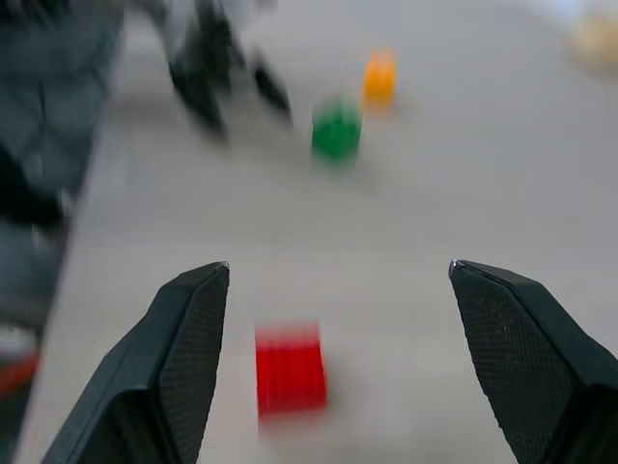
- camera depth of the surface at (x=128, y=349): 6.3 cm
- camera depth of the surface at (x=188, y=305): 7.2 cm
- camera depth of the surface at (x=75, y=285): 23.8 cm
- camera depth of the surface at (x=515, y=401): 7.3 cm
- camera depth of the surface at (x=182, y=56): 33.7 cm
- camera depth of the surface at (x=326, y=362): 19.1 cm
